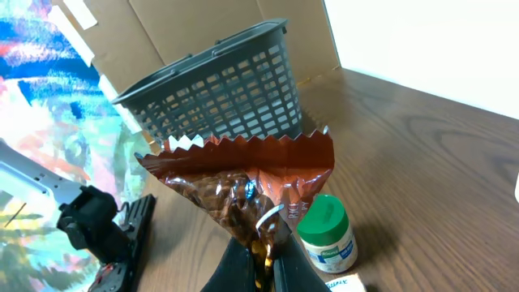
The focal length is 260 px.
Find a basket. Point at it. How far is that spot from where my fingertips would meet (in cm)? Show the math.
Where the fingertips would meet: pixel (256, 241), depth ≈ 9.5 cm
Basket: pixel (222, 93), depth ≈ 57.6 cm
Forward = object depth - fingertip depth = 57.6 - 9.5 = 48.1 cm
Right of the fingertips ≈ -7.5 cm
Down from the fingertips ≈ -14.7 cm
Distance = sqrt(forward^2 + right^2 + down^2) = sqrt(48.1^2 + (-7.5)^2 + (-14.7)^2) = 50.9 cm
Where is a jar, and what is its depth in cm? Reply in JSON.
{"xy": [325, 231], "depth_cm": 30.6}
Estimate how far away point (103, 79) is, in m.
0.889
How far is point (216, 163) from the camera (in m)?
0.091
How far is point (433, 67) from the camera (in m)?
0.565
